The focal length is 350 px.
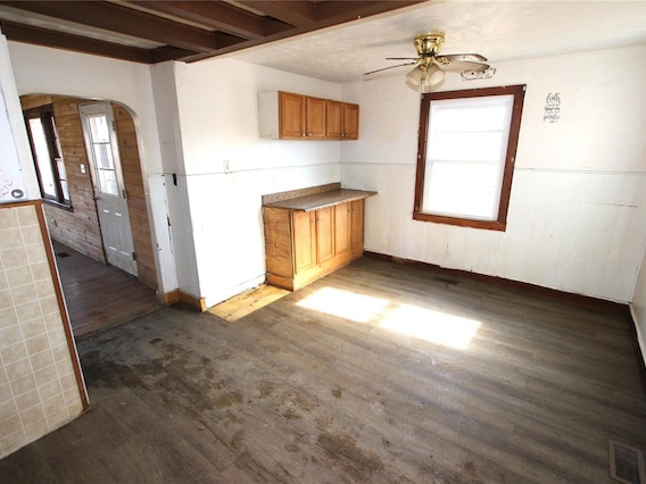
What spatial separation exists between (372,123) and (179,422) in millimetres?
4089

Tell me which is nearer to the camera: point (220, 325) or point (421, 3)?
point (421, 3)

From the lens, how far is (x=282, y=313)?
3.57 metres

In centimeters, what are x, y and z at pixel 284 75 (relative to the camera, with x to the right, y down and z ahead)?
(-44, -193, 407)

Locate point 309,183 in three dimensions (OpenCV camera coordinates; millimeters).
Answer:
(-181, -797, 4772)

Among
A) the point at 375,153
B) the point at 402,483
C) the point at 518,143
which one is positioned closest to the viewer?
the point at 402,483

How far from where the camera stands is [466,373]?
8.67 ft

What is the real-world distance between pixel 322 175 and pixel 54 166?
4.16 metres

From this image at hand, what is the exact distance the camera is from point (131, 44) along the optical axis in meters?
2.93

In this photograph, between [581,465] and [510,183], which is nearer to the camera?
[581,465]

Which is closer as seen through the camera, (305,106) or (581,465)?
(581,465)

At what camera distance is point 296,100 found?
3.88 meters

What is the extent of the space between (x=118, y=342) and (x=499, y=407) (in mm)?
3055

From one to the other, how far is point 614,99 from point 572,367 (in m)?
2.47

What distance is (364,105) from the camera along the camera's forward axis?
4782 mm

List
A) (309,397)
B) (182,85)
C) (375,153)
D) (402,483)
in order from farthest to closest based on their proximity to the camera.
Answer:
(375,153) → (182,85) → (309,397) → (402,483)

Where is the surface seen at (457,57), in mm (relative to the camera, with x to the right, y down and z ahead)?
(919, -1261, 2405)

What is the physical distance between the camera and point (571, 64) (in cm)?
340

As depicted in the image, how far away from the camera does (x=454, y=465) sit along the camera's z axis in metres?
1.91

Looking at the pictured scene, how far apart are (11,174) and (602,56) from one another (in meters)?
4.62

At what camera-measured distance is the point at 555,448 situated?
2009 mm

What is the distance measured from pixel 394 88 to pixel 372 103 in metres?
0.35

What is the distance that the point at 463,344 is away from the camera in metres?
3.00
